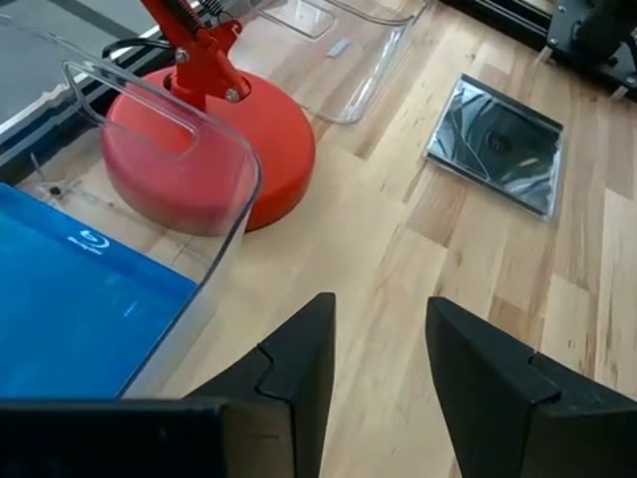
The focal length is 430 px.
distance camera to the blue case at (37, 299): 23.8 centimeters
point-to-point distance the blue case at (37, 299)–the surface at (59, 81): 17.6 centimeters
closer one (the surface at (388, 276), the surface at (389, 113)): the surface at (388, 276)
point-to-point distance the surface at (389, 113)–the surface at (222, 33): 19.1 centimeters
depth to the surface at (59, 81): 32.6 centimeters
